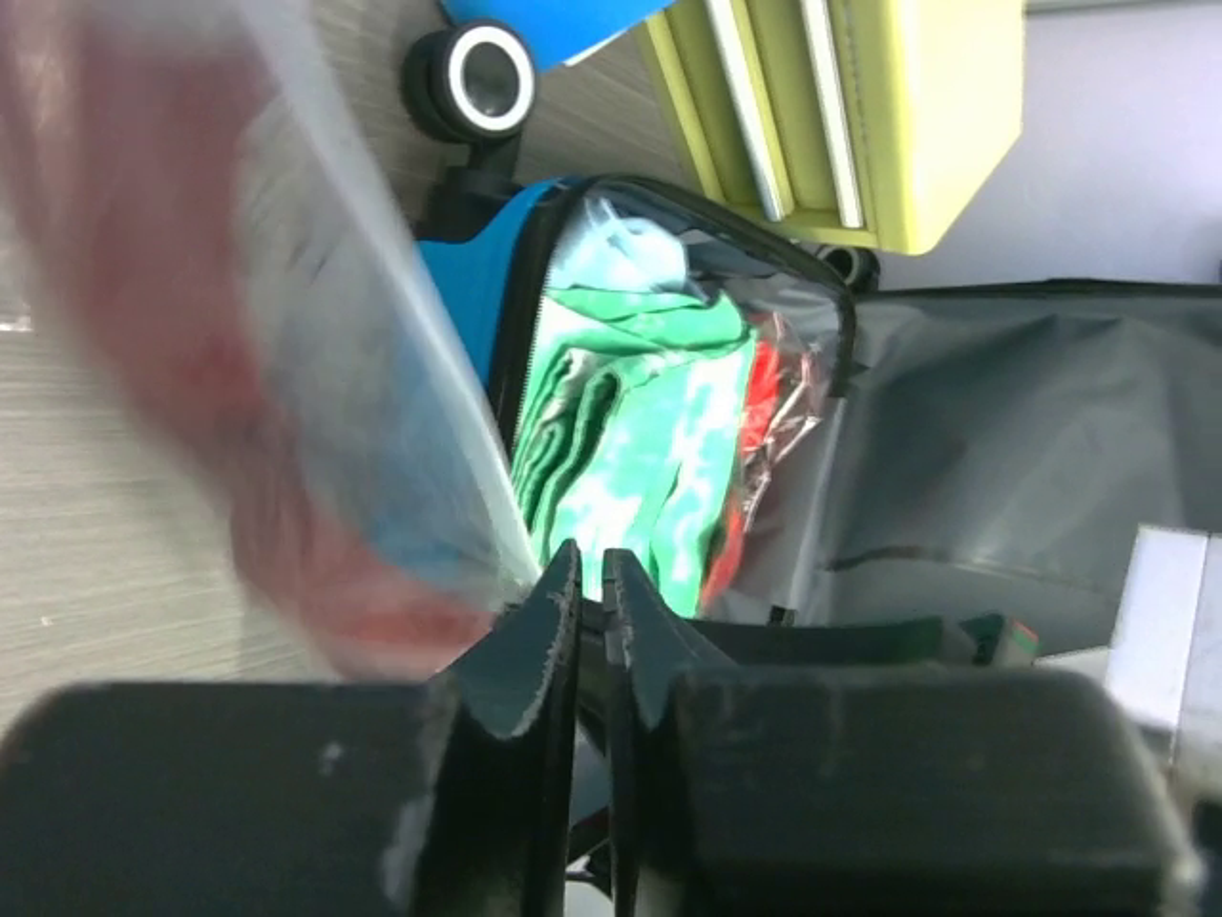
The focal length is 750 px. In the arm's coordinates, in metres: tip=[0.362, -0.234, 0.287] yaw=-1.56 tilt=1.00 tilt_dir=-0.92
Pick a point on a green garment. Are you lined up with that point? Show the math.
Green garment: at (625, 449)
Spot straight below the gripper: (91, 365)
Gap right in the image ≈ 0.203 m
Gap up in the image ≈ -0.064 m
Image right, in the arm's axes = (cos(yaw), sin(yaw)) = (cos(-1.56), sin(-1.56)) = (0.011, -1.000)
Image up, in the arm's axes = (-sin(yaw), cos(yaw)) = (1.000, 0.011)
Move = gap right × image right + gap up × image up = 0.203 × (0.011, -1.000) + (-0.064) × (1.000, 0.011) = (-0.062, -0.204) m
Goal = tip + move = (0.362, -0.234) + (-0.062, -0.204) = (0.300, -0.438) m
Distance to move = √((-0.062)² + (-0.204)²) = 0.213 m
Lined up (within 0.02 m)? 0.213 ≥ 0.02, so no
